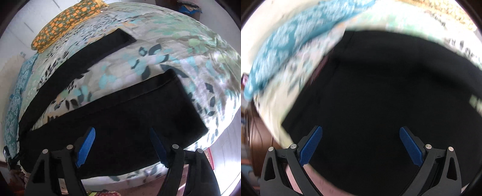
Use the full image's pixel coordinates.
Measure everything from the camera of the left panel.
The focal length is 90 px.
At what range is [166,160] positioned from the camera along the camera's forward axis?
61mm

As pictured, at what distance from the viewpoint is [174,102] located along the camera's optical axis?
125 millimetres

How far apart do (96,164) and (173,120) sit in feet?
0.47

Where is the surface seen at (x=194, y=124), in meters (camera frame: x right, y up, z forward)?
(0.104, -0.030, 0.102)

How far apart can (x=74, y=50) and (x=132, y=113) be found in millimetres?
401

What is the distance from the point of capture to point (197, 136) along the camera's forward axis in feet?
0.31

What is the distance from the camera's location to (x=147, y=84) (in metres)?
0.15

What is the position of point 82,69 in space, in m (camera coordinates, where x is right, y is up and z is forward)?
(-0.120, 0.104, 0.251)

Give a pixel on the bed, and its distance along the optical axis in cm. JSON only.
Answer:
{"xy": [173, 49], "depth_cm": 17.4}

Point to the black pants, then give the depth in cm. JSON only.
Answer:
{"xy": [114, 120], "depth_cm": 15.0}

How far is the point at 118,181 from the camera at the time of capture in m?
0.12

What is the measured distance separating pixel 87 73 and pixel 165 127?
0.22 meters

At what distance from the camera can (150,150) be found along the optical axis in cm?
11.5

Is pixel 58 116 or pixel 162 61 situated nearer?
pixel 162 61

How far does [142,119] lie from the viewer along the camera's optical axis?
136mm

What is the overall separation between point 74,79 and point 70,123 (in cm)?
14.1

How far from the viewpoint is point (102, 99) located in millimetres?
175

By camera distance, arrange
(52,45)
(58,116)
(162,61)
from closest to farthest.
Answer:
(162,61) < (58,116) < (52,45)

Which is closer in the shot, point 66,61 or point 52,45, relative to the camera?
point 66,61
